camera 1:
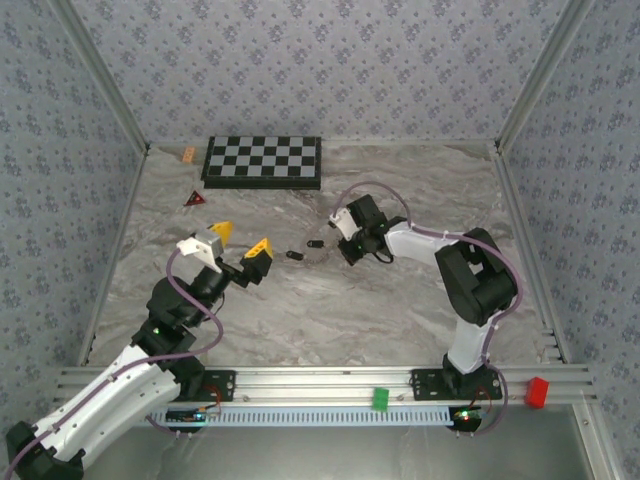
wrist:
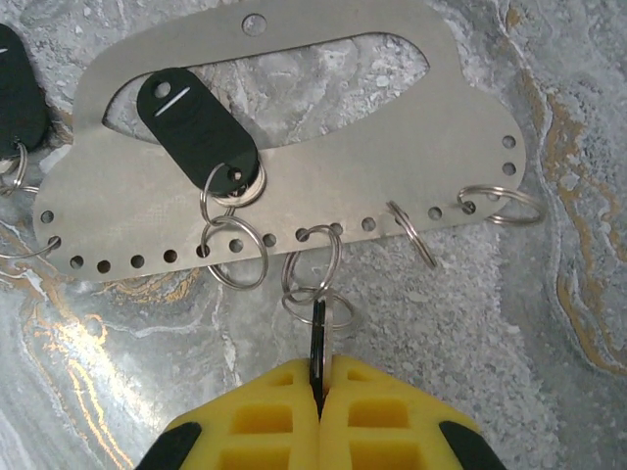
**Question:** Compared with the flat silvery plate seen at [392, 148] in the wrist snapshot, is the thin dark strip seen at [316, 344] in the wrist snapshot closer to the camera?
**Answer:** Yes.

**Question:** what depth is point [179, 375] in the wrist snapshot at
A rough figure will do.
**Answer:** 11 cm.

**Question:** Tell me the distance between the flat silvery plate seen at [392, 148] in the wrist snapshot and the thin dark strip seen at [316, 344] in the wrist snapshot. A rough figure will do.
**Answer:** 7 cm.

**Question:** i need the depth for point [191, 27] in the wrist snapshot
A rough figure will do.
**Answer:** 12 cm.

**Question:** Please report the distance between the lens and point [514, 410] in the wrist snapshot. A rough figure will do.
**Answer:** 11 cm.

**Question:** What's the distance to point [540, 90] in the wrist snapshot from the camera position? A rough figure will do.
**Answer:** 12 cm.

